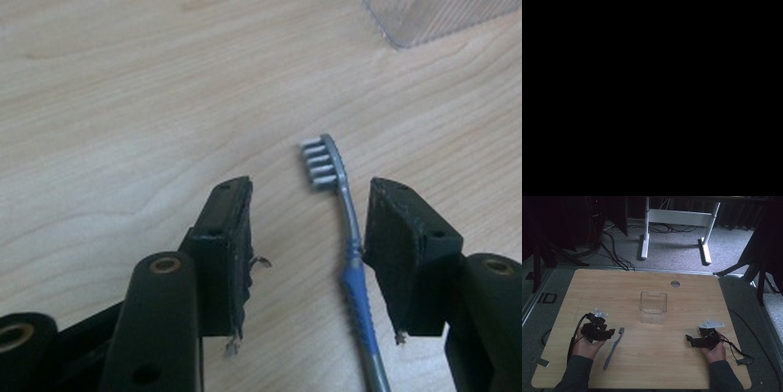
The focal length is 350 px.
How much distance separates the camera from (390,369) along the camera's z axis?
0.511ft

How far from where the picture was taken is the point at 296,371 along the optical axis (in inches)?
6.08

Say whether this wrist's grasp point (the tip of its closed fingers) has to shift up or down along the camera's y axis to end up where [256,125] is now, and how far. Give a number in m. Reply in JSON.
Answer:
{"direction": "up", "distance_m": 0.045}

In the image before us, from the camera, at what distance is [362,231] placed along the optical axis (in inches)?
6.86

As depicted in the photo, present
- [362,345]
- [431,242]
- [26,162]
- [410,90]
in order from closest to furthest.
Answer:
[431,242] < [362,345] < [26,162] < [410,90]

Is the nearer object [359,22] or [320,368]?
[320,368]

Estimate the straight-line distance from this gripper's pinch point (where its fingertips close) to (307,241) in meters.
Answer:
0.063

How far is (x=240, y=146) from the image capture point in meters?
0.186

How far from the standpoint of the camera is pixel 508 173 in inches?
7.39

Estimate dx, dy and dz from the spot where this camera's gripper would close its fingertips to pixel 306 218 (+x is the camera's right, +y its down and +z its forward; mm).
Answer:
(7, 4, 64)

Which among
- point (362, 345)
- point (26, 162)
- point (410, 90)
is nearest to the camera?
point (362, 345)

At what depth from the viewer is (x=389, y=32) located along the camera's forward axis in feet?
0.687

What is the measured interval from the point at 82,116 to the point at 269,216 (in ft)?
0.366

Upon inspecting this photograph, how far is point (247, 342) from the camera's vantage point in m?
0.158

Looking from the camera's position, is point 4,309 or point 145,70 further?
point 145,70

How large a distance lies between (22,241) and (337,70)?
185 mm

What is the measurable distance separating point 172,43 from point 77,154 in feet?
0.269

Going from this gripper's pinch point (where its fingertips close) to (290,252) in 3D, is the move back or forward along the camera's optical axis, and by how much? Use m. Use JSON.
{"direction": "forward", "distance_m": 0.059}

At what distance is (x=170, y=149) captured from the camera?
7.26 inches

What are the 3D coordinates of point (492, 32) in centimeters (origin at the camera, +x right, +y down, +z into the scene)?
(14.8, -10.5, 21.8)

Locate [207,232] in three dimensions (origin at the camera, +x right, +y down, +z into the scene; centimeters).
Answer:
(-1.2, 0.8, 7.8)

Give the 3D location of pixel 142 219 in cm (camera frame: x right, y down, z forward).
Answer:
(-5.7, 1.1, 17.3)

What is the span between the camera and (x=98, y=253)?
0.548ft

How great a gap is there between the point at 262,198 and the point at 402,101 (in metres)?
0.100

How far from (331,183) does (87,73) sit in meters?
0.146

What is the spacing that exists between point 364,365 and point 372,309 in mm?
24

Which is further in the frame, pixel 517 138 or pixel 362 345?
pixel 517 138
